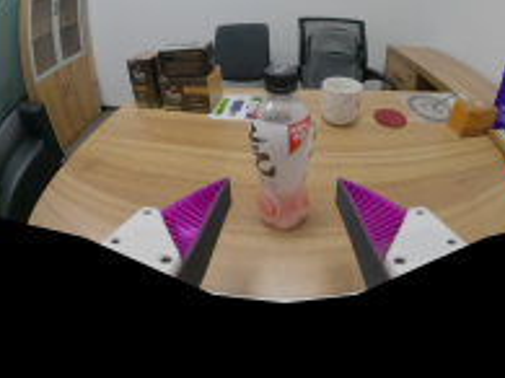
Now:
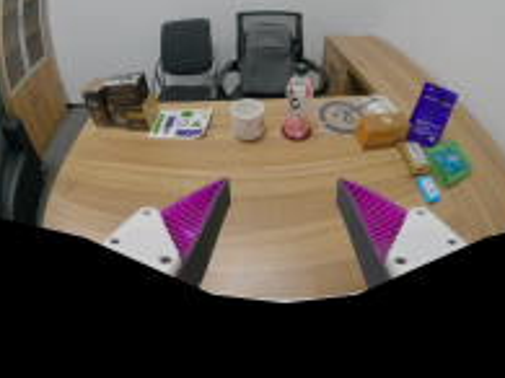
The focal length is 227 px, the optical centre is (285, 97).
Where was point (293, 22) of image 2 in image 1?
[357, 29]
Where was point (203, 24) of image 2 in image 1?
[262, 29]
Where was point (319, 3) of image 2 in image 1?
[377, 16]
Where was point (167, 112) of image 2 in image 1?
[232, 97]
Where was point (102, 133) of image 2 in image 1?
[144, 113]
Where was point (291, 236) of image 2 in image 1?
hidden
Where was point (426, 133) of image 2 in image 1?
out of view
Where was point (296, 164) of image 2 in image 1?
[400, 150]
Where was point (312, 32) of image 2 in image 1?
[370, 45]
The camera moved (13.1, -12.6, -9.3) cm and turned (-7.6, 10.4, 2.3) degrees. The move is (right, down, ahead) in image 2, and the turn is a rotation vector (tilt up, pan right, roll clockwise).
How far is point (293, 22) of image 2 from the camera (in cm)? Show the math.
Match in image 1: (357, 29)
Lens distortion: too large to triangulate
Estimated depth ~ 140.8 cm
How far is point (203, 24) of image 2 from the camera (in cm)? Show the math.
Match in image 1: (262, 29)
Lens distortion: too large to triangulate
Estimated depth ~ 140.6 cm
